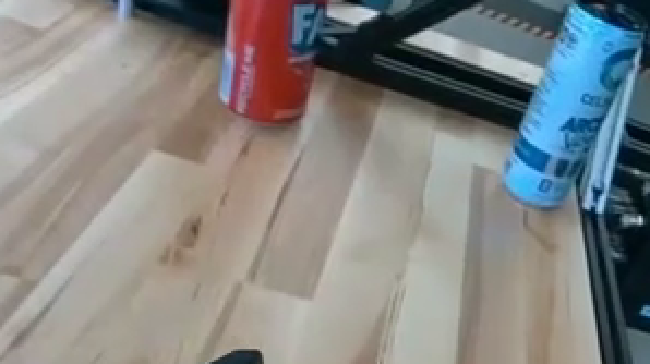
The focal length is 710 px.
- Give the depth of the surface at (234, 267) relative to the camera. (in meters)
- 0.428 metres
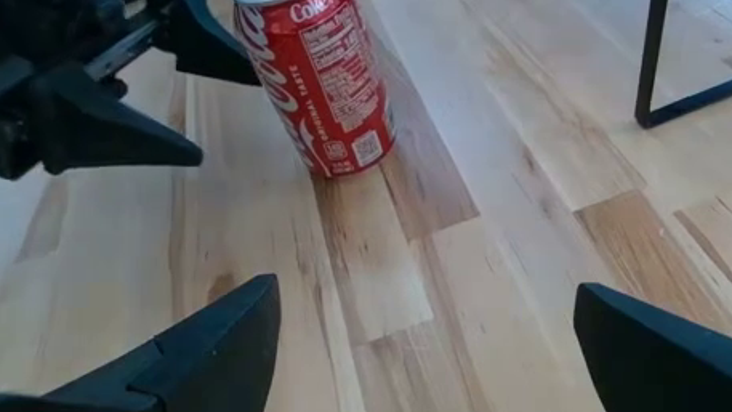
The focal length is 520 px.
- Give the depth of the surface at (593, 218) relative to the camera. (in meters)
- 0.267 metres
